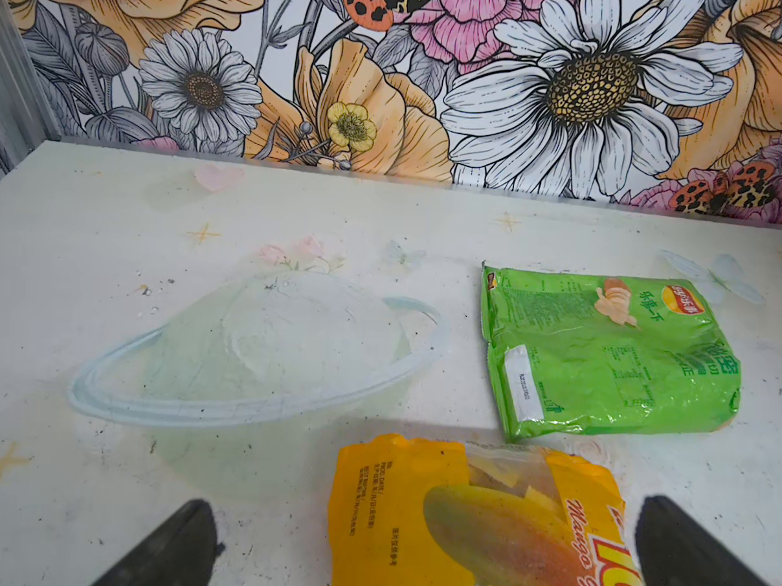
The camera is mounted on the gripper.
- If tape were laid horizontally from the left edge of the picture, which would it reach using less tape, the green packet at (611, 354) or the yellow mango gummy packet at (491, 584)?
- the yellow mango gummy packet
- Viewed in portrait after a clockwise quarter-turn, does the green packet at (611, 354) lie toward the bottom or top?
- bottom
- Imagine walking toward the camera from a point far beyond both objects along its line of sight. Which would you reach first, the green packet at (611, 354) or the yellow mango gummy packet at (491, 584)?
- the green packet
